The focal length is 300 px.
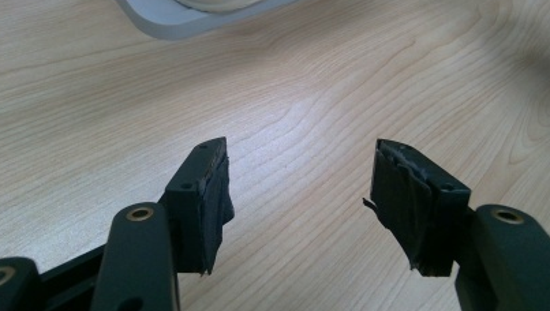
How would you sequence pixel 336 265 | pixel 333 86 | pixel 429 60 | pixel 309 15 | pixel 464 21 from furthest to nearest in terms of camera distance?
1. pixel 464 21
2. pixel 429 60
3. pixel 309 15
4. pixel 333 86
5. pixel 336 265

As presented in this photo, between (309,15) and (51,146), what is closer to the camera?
(51,146)

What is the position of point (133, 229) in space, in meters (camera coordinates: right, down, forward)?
(-0.031, 0.016, 0.063)

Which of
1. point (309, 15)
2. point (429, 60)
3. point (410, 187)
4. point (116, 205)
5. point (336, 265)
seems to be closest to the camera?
point (410, 187)

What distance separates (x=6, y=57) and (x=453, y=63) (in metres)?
0.329

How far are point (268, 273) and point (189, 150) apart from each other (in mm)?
76

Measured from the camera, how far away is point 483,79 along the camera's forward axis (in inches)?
10.91

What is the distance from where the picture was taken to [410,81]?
0.243m

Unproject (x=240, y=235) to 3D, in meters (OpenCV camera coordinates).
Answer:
(-0.017, 0.041, 0.150)

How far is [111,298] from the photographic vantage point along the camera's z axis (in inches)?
1.86

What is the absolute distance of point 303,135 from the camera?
0.616 ft

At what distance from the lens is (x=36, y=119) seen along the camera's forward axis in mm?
143

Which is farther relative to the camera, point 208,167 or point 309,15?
point 309,15

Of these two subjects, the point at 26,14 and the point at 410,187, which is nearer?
the point at 410,187

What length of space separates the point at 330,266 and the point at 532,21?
413 mm

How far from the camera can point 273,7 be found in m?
0.229

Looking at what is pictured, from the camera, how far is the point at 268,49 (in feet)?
0.687

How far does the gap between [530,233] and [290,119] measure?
14.1cm

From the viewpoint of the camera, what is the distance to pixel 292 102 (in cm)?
19.6

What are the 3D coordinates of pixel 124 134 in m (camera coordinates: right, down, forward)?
(-0.078, -0.011, 0.153)

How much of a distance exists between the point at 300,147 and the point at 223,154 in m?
0.092

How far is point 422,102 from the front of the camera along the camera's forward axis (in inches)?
9.30

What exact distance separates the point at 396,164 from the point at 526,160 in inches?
9.21
